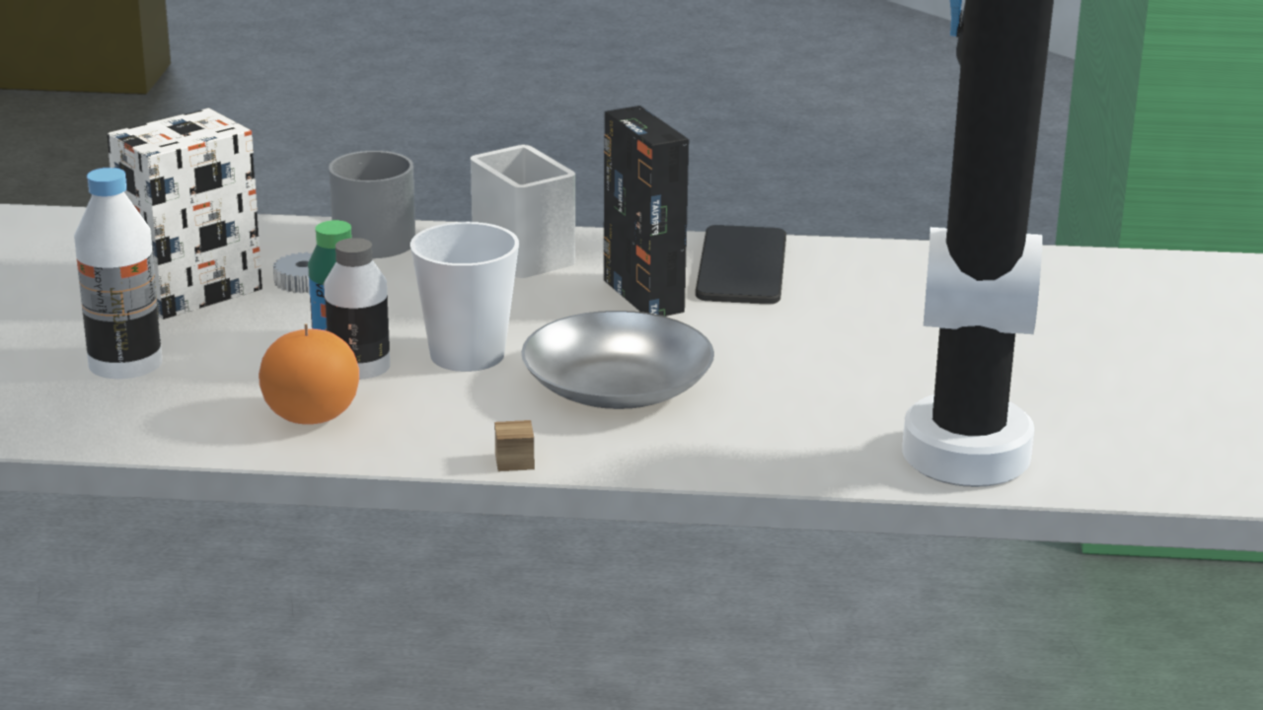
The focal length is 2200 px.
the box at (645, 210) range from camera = 1.91 m.
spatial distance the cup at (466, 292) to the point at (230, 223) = 0.27 m.
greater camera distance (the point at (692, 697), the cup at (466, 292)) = The point at (692, 697).
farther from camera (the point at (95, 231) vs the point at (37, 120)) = The point at (37, 120).
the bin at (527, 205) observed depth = 2.00 m.
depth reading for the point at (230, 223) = 1.95 m.
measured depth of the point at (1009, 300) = 1.63 m.
